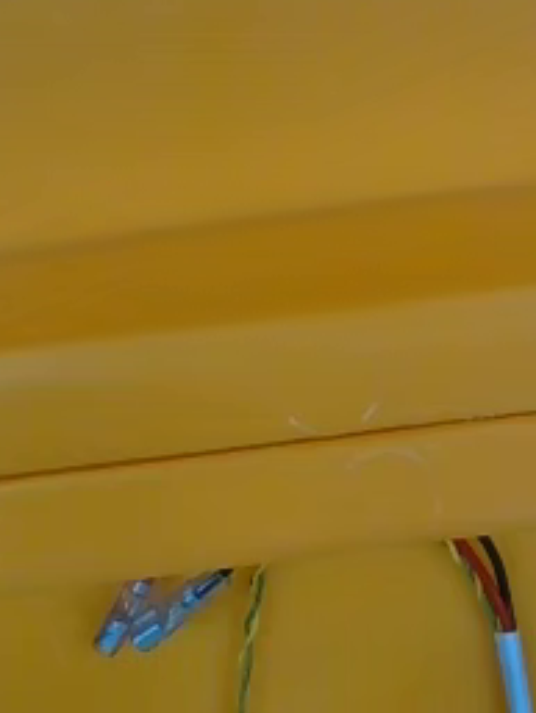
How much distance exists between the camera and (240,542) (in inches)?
5.25

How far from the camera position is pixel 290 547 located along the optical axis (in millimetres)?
134

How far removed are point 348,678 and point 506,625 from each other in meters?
0.032

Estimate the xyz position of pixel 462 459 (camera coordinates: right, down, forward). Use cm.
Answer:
(2.3, 1.2, 13.1)

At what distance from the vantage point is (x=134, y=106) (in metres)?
0.186

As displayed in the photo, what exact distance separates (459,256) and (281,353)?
0.109ft

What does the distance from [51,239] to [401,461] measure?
8.6 centimetres

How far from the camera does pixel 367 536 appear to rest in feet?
0.438

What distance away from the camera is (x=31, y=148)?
18.8cm

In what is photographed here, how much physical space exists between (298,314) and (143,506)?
0.097ft

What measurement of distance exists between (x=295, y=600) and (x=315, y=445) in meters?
0.083

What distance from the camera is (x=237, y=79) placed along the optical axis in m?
0.186

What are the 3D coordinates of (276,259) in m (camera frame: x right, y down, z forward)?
(0.001, -0.013, 0.163)

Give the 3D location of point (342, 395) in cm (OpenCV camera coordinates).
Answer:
(0.9, 0.5, 13.0)

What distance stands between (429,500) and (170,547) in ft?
0.105

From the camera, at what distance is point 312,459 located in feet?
0.431

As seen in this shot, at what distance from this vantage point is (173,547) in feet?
0.438

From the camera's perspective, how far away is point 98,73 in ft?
0.608
